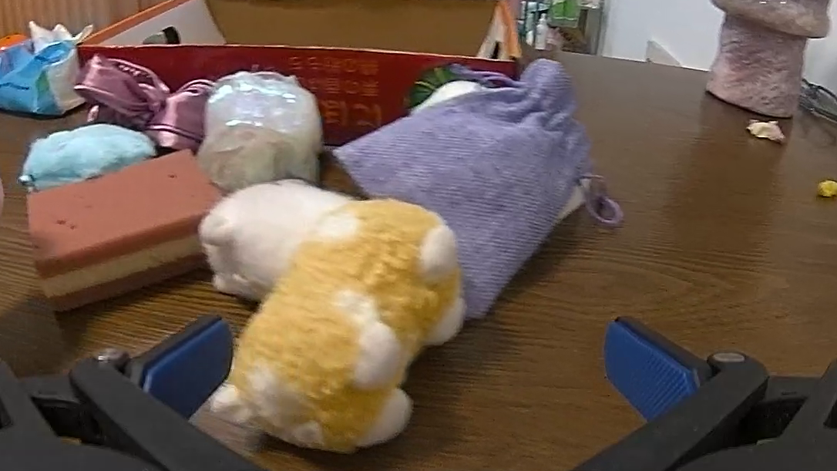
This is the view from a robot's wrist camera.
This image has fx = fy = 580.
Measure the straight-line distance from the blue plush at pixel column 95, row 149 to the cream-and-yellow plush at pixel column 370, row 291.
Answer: 198 millimeters
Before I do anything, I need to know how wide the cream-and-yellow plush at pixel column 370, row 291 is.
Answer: 50 millimeters
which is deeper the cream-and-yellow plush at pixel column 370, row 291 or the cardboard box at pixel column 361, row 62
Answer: The cardboard box
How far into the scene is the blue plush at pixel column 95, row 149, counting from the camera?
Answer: 282 millimeters
